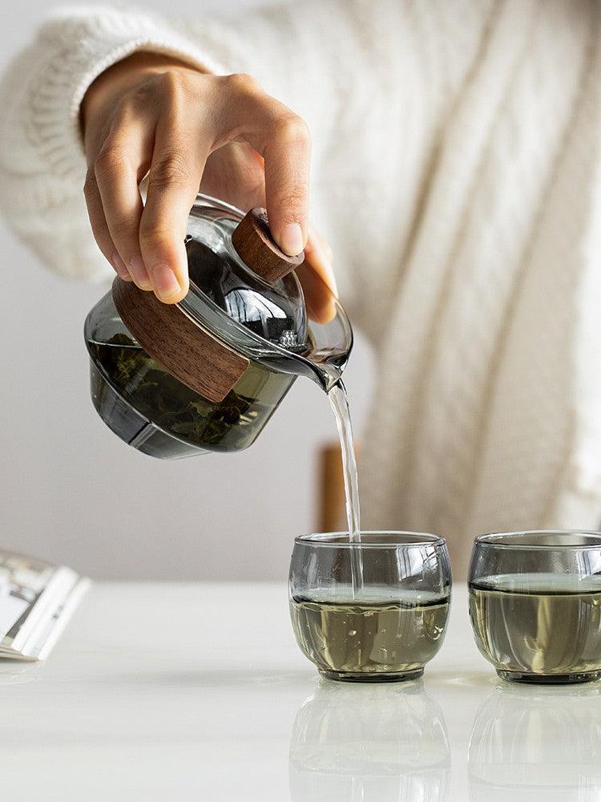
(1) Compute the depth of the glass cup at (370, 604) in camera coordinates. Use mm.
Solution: 647 mm.
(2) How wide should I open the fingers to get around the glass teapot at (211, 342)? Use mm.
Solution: 105 mm.
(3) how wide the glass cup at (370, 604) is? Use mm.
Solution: 65 mm.
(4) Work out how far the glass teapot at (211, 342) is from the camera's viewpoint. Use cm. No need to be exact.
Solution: 64 cm.
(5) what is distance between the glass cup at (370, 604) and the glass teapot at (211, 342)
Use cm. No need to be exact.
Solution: 12 cm.
